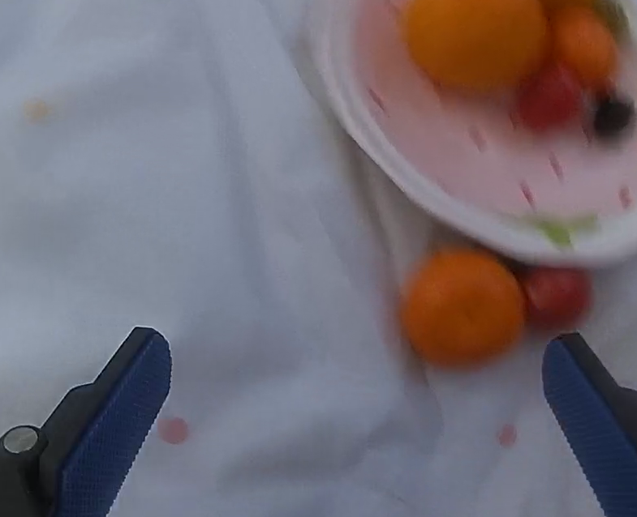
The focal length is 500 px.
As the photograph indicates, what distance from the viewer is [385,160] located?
0.174 m

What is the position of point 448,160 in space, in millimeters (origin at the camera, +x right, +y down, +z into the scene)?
(55, -41, 203)

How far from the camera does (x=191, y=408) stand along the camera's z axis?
6.37 inches

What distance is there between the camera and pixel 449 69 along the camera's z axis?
0.612 ft

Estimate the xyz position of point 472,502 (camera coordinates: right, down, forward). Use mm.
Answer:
(56, 95, 169)

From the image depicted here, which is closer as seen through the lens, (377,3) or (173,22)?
(173,22)

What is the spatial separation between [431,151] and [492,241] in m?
0.053

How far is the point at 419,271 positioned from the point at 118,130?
122 millimetres

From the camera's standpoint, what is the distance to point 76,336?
0.511ft

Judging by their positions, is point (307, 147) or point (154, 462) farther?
point (307, 147)

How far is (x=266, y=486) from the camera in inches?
6.33

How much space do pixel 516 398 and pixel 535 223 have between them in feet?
0.236

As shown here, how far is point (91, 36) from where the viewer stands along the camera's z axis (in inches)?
6.87

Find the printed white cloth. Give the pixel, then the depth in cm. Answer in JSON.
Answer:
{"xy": [109, 167], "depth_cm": 16.7}

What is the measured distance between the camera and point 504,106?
214mm

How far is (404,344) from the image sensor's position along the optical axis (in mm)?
180

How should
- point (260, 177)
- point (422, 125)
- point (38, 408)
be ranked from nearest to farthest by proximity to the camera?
point (38, 408)
point (260, 177)
point (422, 125)

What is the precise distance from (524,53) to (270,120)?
107mm
